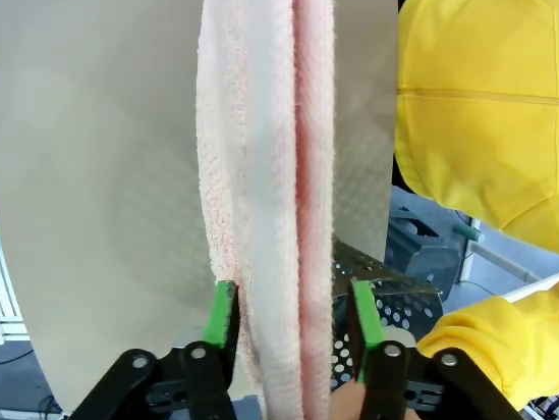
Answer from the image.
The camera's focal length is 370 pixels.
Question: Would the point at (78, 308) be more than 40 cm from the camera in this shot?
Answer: Yes

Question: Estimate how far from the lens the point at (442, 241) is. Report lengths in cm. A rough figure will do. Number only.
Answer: 132

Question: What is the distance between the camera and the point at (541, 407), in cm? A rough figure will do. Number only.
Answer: 237

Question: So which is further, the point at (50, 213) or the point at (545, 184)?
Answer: point at (50, 213)

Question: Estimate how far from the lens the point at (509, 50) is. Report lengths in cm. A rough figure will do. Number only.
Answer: 33

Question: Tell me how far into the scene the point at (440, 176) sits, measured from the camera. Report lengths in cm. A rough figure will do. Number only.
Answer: 51

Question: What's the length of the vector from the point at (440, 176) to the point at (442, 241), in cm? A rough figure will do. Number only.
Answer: 91

